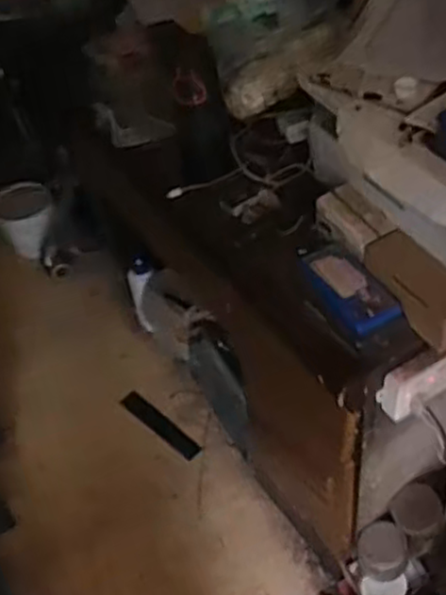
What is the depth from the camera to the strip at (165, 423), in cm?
162.6
